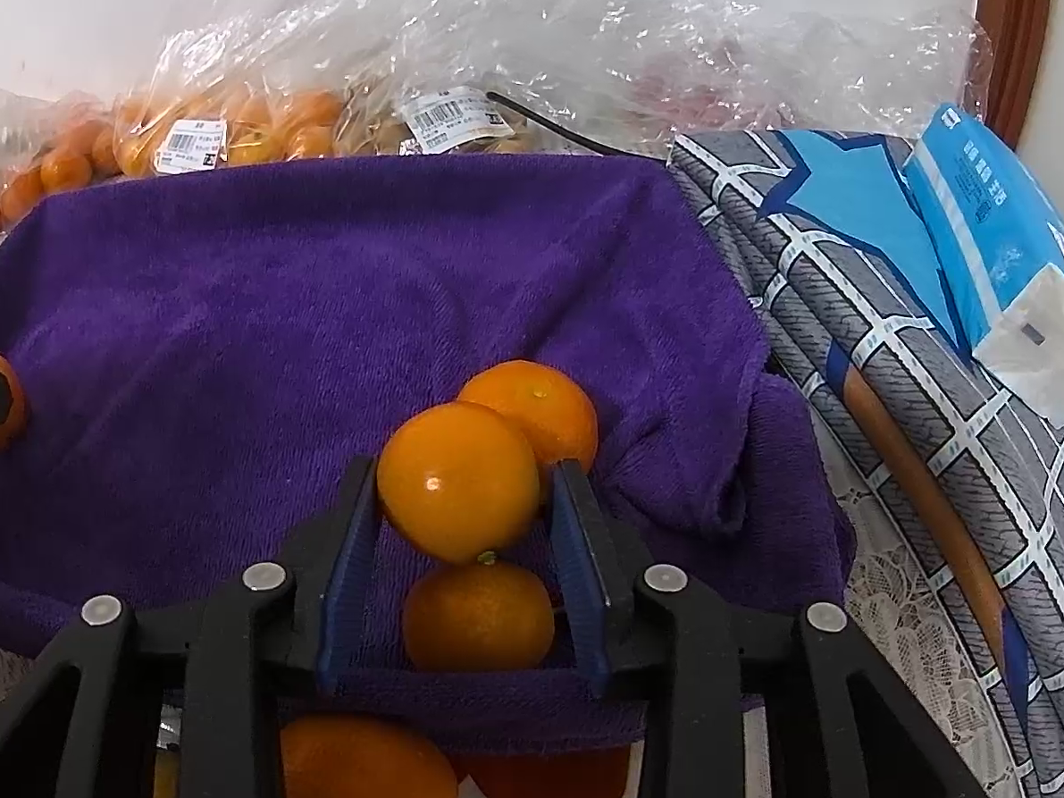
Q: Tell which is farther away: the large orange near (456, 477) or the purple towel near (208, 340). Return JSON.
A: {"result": "purple towel"}
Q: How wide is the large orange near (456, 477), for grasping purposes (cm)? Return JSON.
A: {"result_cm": 3.2}
